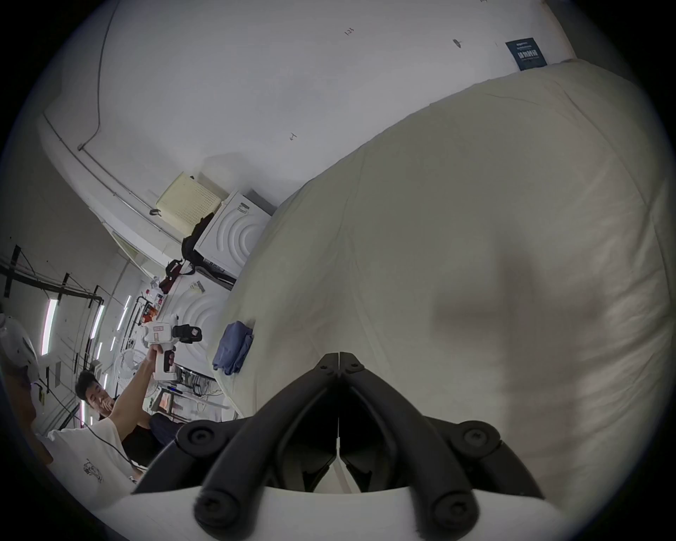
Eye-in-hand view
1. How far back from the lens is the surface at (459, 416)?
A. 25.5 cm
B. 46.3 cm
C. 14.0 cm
C
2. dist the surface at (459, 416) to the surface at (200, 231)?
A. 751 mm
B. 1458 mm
B
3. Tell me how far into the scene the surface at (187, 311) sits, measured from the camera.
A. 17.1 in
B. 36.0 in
B
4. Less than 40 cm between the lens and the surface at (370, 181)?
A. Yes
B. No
B
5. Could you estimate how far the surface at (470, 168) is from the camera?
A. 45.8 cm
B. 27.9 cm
B
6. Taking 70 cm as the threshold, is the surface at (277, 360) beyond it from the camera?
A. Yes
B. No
B
